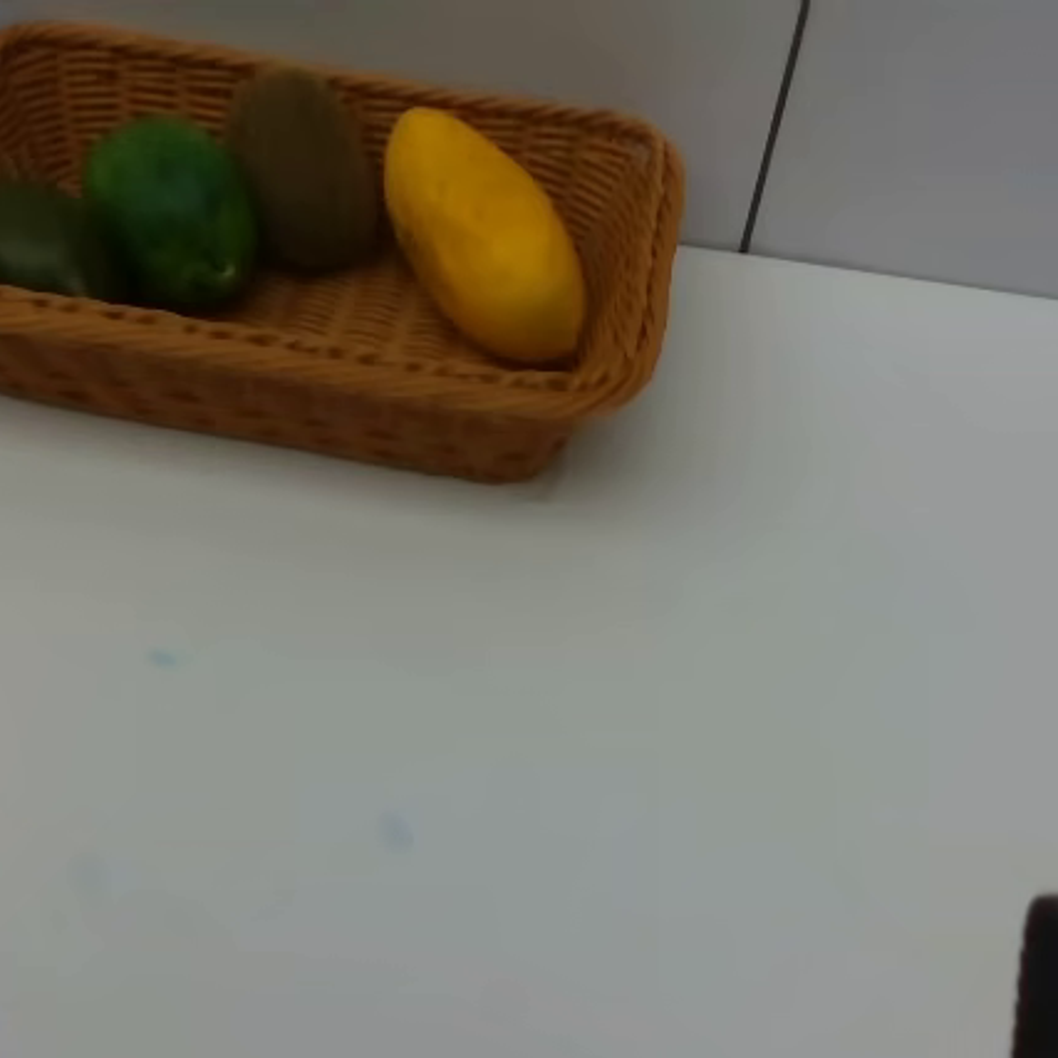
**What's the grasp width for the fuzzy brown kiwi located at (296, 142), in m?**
0.049m, roughly.

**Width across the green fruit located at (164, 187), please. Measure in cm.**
About 5.6cm.

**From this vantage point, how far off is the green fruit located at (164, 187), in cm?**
Its depth is about 57.7cm.

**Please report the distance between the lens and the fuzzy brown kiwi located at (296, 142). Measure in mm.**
The fuzzy brown kiwi located at (296, 142) sits about 604mm away.

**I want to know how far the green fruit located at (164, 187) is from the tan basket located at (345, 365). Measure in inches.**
About 5.1in, straight-line.

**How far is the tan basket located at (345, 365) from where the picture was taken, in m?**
Depth: 0.504m.

